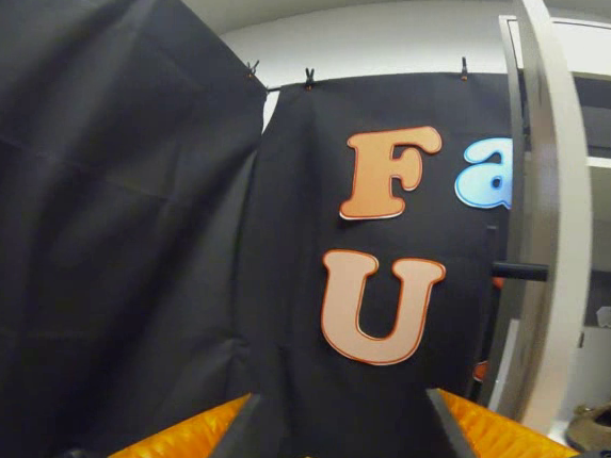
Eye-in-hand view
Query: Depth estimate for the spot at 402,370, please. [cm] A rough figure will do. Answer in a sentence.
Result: From the viewpoint of this photo, the spot at 402,370 is 80 cm away.
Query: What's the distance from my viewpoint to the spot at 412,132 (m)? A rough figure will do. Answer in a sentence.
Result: Relative to the camera, the spot at 412,132 sits at a depth of 0.96 m.
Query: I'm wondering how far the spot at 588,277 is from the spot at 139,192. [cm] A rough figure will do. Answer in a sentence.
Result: In the real scene, the spot at 139,192 and the spot at 588,277 are separated by 77 cm, point to point.
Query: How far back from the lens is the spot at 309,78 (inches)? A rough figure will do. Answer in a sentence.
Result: Relative to the camera, the spot at 309,78 sits at a depth of 47 in.
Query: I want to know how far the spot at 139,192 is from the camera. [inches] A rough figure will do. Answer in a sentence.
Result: From the lens, the spot at 139,192 is about 27 in away.
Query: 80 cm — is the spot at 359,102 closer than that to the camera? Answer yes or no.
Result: No.
